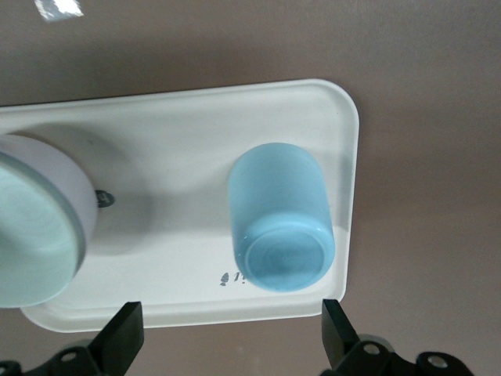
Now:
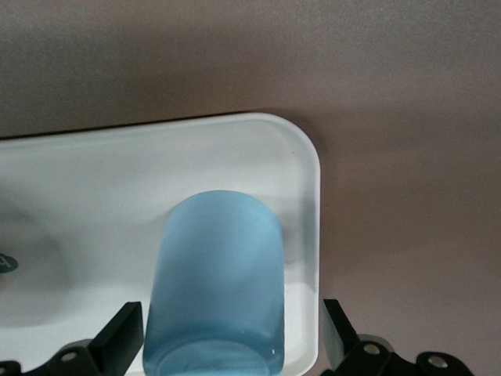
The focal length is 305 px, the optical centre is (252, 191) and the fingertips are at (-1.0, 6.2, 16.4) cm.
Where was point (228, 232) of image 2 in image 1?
[289, 168]
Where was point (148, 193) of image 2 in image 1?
[222, 144]
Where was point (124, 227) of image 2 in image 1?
[199, 171]
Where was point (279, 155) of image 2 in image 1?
[326, 115]
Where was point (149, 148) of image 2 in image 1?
[227, 106]
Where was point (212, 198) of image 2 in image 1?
[273, 147]
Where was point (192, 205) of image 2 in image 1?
[257, 152]
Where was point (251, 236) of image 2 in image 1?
[306, 173]
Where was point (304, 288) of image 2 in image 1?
[338, 230]
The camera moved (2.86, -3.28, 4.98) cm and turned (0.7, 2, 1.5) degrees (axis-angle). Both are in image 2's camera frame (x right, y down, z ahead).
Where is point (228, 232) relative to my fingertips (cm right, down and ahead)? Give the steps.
Match in image 1: (289, 168)
Lens distortion: small
With the camera's turn undone = (289, 168) rotated by (-0.7, -2, -1.5) degrees = (278, 171)
Shift in y = 171 − 232 = -61 px
Pixels from centre = 171 − 191 = -20 px
Depth = (focal length × move down − pixels from centre × move ahead) ÷ shift = (305 × (-3.28) − (-20) × 4.98) ÷ (-61) = (-1000.4 − (-99.6)) ÷ (-61) = -900.8 ÷ (-61) = 14.8 cm
Right of the camera = (x − centre x) × depth ÷ focal length = (228 − 252) × 14.8 ÷ 305 = -1.2 cm
Down from the camera = (y − centre y) × depth ÷ focal length = (232 − 191) × 14.8 ÷ 305 = 2.0 cm
Offset = (right, down, depth) − fingertips = (-1.2, 2.0, 14.8) − (-1.0, 6.2, 16.4) = (-0.2, -4.2, -1.6) cm
Between the fingers? no
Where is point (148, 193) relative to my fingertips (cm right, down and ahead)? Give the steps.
Match in image 1: (222, 144)
Lens distortion: small
With the camera's turn undone = (222, 144) rotated by (-0.7, -2, -1.5) degrees = (210, 149)
Shift in x = 210 − 148 = 62 px
Pixels from centre = 210 − 252 = -42 px
Depth = (focal length × move right − pixels from centre × move ahead) ÷ shift = (305 × 2.86 − (-42) × 4.98) ÷ 62 = (872.3 − (-209.16)) ÷ 62 = 1081.46 ÷ 62 = 17.4 cm
Right of the camera = (x − centre x) × depth ÷ focal length = (148 − 252) × 17.4 ÷ 305 = -5.9 cm
Down from the camera = (y − centre y) × depth ÷ focal length = (193 − 191) × 17.4 ÷ 305 = 0.1 cm
Offset = (right, down, depth) − fingertips = (-5.9, 0.1, 17.4) − (-1.0, 6.2, 16.4) = (-4.9, -6.1, 1.0) cm
Between the fingers? no
